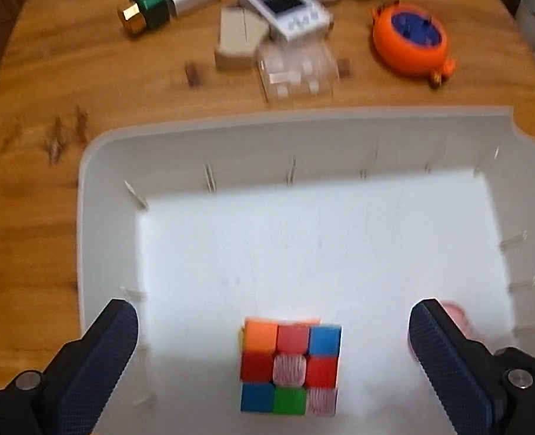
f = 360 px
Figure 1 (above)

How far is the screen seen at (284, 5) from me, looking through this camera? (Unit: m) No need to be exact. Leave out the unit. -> 0.30
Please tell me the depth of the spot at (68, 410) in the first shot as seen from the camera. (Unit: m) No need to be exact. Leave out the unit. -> 0.07
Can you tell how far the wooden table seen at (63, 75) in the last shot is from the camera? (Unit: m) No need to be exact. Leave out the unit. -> 0.30
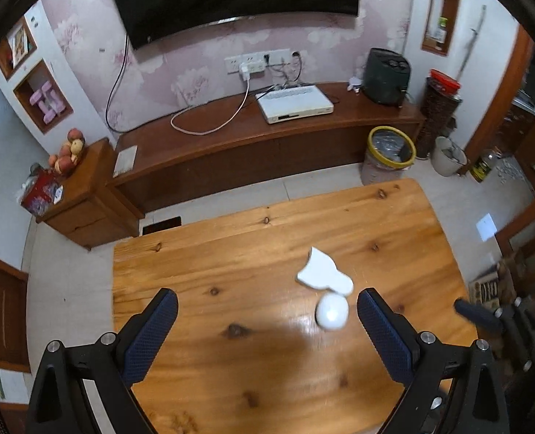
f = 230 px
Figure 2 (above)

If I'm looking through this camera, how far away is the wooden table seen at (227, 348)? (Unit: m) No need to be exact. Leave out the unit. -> 0.28
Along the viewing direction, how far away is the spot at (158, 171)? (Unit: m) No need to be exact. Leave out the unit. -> 0.95
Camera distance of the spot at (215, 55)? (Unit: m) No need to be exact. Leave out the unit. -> 0.87
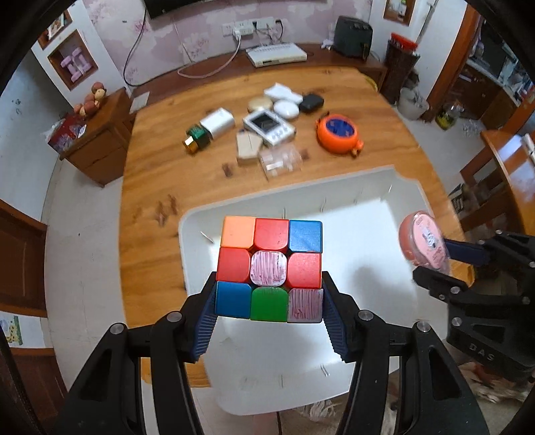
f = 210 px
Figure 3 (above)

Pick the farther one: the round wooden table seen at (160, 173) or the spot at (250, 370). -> round wooden table seen at (160, 173)
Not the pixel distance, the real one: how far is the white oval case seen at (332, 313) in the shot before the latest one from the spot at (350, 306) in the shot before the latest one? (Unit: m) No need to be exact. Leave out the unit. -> 0.04
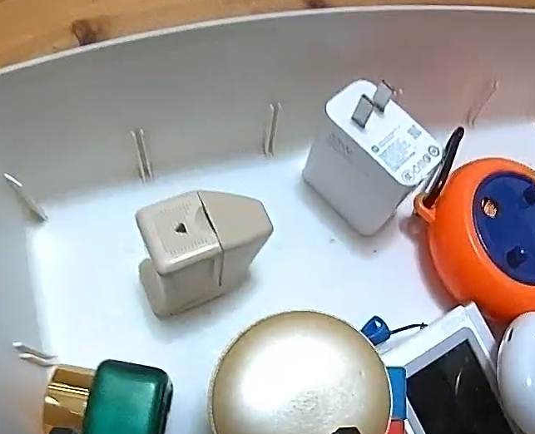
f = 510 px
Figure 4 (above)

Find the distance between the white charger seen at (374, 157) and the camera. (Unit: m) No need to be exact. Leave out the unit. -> 0.19
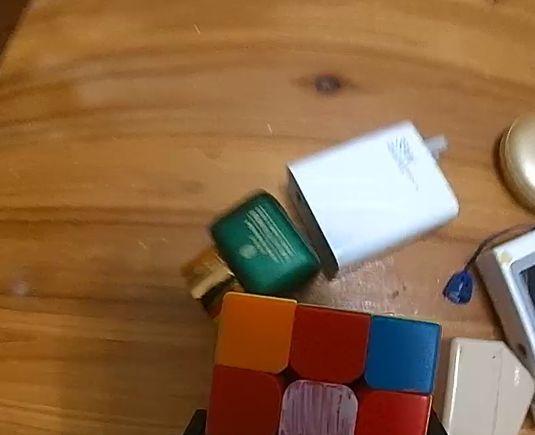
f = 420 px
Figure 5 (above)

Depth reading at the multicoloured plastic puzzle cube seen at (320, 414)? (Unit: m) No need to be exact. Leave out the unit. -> 0.09
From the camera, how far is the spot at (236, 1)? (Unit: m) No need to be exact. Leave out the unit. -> 0.22
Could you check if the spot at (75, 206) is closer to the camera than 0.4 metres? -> yes
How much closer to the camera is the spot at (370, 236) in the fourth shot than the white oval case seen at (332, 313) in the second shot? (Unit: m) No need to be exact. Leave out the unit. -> 0.05
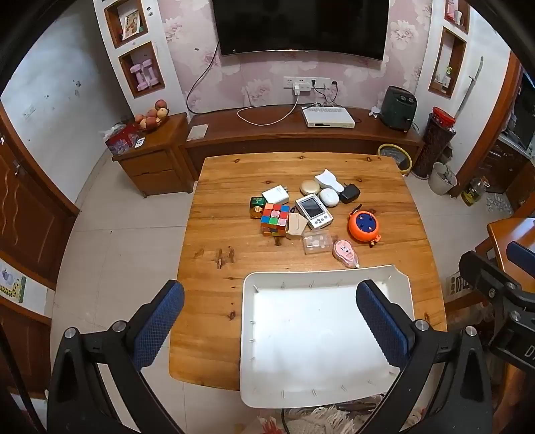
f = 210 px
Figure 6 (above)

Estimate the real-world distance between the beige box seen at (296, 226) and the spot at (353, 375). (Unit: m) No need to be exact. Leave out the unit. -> 0.35
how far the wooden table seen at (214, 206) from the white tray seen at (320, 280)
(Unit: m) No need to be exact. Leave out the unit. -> 0.33
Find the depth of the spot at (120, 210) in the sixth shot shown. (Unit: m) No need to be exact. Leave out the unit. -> 1.42
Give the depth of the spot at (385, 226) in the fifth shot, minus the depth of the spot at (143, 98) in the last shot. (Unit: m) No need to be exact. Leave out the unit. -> -0.93
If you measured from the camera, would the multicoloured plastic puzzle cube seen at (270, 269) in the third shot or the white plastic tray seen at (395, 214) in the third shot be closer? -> multicoloured plastic puzzle cube
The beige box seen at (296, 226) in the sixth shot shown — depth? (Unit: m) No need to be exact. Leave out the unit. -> 0.46
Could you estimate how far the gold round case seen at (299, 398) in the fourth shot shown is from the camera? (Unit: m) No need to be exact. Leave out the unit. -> 0.13
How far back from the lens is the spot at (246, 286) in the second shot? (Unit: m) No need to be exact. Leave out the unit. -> 0.33
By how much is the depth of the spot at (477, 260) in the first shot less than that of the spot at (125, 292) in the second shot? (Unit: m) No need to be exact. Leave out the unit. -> 0.07
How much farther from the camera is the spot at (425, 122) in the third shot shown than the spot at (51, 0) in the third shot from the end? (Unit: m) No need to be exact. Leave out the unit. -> 0.93
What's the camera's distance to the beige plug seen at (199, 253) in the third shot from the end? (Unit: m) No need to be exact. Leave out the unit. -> 0.16
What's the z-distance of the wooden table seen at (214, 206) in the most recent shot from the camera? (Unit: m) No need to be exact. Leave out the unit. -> 0.53
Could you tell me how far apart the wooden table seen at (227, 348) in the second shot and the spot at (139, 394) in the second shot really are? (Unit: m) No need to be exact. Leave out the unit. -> 0.19
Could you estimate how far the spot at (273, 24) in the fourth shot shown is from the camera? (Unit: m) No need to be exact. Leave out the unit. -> 0.17
